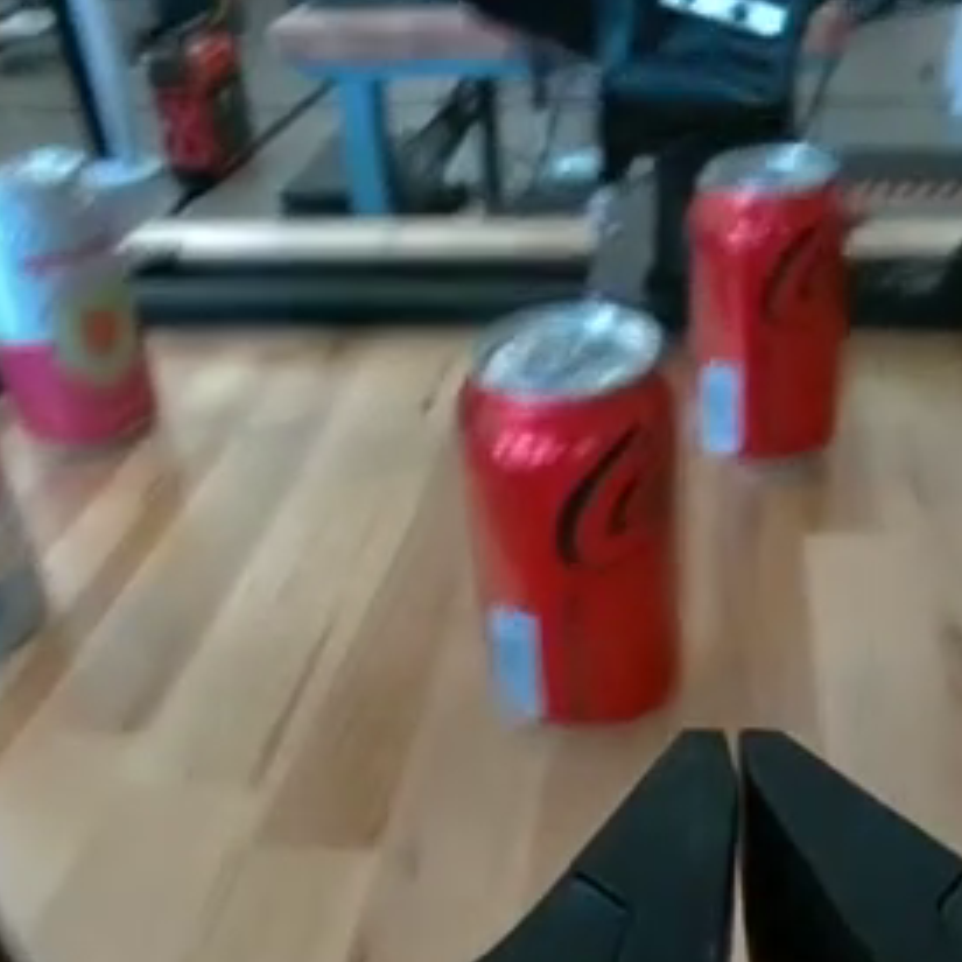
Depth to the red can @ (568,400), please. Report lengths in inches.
11.8 in.
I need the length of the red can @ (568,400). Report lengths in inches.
5.0 in.
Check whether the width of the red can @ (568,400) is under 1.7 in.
No.
